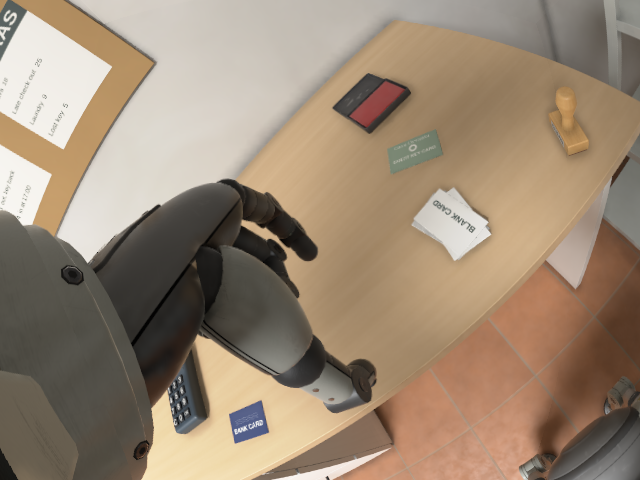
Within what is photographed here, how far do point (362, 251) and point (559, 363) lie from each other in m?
0.96

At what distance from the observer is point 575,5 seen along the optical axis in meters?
0.62

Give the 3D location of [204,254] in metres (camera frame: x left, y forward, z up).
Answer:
(0.029, 0.076, -0.004)

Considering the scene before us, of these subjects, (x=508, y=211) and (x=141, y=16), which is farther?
(x=141, y=16)

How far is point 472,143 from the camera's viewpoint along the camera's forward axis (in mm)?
396

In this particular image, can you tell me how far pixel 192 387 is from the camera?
20.61 inches

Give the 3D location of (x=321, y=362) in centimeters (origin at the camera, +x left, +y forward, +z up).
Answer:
(0.0, 9.1, -3.6)

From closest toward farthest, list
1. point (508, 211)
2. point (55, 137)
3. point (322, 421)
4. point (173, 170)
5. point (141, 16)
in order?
point (508, 211) → point (322, 421) → point (141, 16) → point (55, 137) → point (173, 170)

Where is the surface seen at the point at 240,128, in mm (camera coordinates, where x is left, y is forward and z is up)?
(183, 691, 257)

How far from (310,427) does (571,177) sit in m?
0.45

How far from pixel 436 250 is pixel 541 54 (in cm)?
115.2

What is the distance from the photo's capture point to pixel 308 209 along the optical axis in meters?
0.55

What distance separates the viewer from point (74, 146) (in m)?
0.53

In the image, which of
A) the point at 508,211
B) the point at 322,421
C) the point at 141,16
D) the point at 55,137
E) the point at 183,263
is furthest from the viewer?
the point at 55,137

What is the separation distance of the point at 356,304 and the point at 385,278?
52 millimetres

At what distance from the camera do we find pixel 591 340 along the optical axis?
78.8 cm

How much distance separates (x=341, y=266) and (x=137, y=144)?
520 millimetres

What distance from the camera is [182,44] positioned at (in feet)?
1.70

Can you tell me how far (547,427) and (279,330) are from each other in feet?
3.98

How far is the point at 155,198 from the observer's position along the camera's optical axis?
703mm

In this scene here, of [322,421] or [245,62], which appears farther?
[245,62]

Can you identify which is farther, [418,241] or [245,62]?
[245,62]

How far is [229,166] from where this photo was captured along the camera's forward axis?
2.429ft
